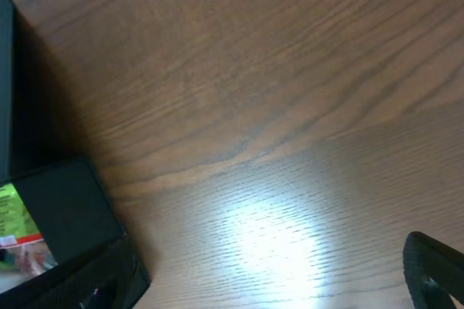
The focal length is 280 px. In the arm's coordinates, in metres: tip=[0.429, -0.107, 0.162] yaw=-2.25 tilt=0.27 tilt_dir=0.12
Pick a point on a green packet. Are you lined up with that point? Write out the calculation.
Green packet: at (15, 232)
Spot straight below the gripper: (302, 147)
Error right in the picture ≈ -0.341 m
Error up in the picture ≈ -0.119 m
Picture right, in the arm's axes = (cos(yaw), sin(yaw)) = (cos(-2.25), sin(-2.25)) = (-0.628, -0.778)
Picture up, in the arm's axes = (-sin(yaw), cos(yaw)) = (0.778, -0.628)
Move = error right · picture right + error up · picture up = -0.341 · (-0.628, -0.778) + (-0.119) · (0.778, -0.628) = (0.122, 0.340) m
New position = tip + move = (0.429, -0.107) + (0.122, 0.340) = (0.551, 0.233) m
Length of the move = √(0.122² + 0.340²) = 0.361 m
Lined up (within 0.02 m)? 0.361 ≥ 0.02, so no
